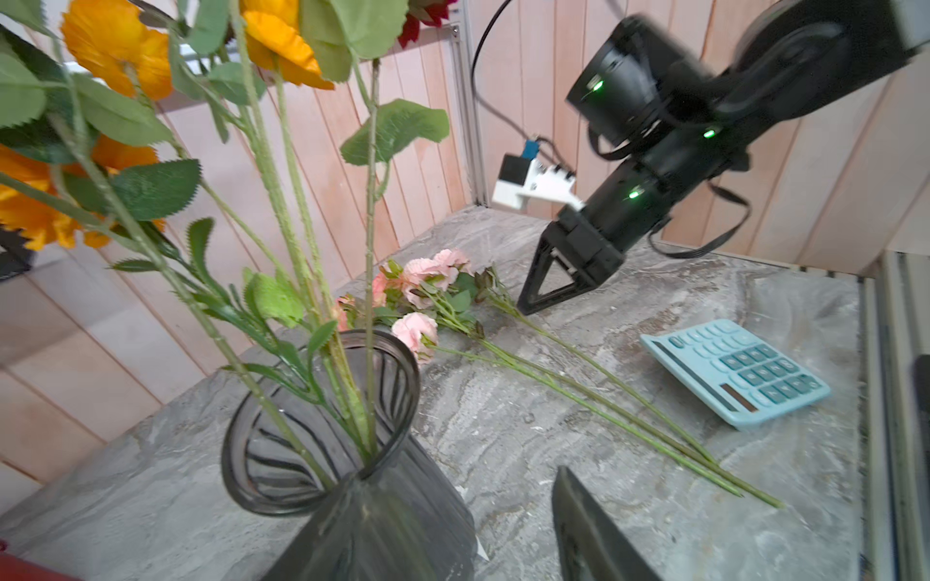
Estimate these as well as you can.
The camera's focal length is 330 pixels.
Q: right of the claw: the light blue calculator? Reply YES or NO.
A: YES.
